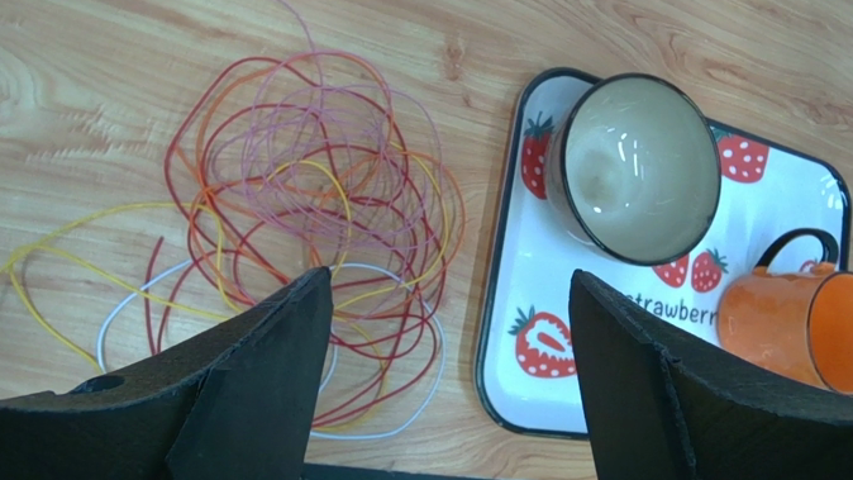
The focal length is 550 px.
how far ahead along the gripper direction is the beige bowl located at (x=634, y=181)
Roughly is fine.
Looking down the gripper's axis, the fingertips are behind the beige bowl located at (x=634, y=181) by 21 cm.
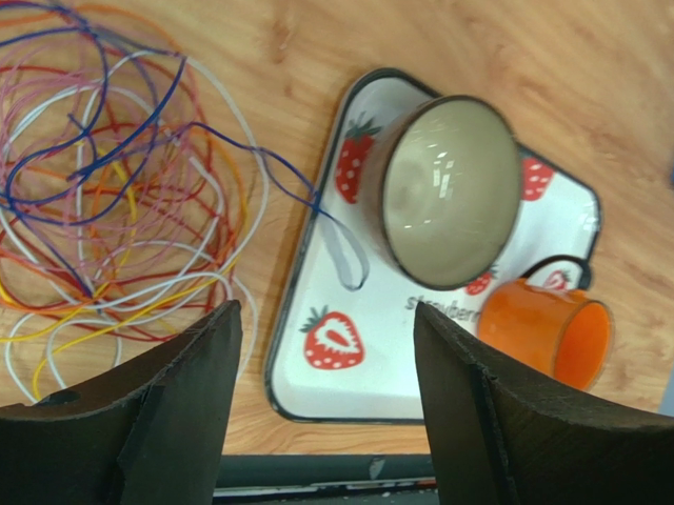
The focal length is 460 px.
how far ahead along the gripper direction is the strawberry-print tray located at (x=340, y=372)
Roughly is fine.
Looking down the gripper's axis, the fingertips are behind the strawberry-print tray located at (x=340, y=372) by 8 cm.
